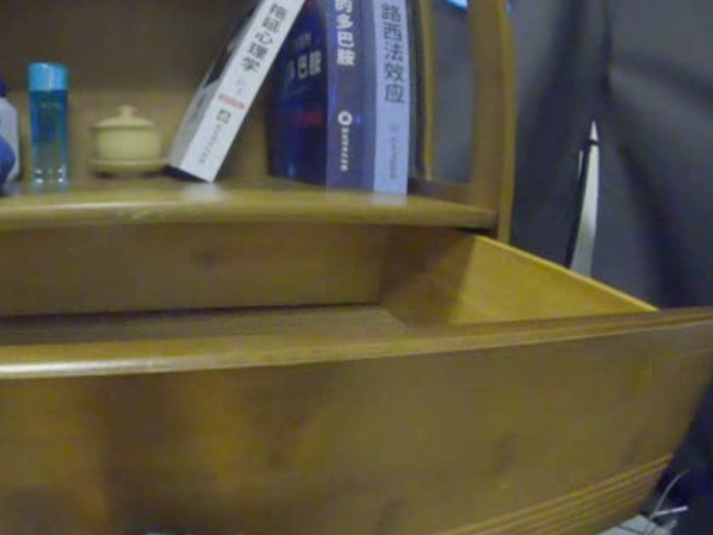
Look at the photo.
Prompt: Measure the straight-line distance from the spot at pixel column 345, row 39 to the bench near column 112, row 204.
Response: Roughly 31.1 centimeters.

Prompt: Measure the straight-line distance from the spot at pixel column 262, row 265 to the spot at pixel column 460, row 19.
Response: Roughly 66.3 centimeters.

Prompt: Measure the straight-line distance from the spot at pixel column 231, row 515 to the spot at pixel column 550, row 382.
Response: Roughly 11.4 centimeters.

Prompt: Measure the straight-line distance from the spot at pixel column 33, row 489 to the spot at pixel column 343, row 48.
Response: Roughly 48.2 centimeters.

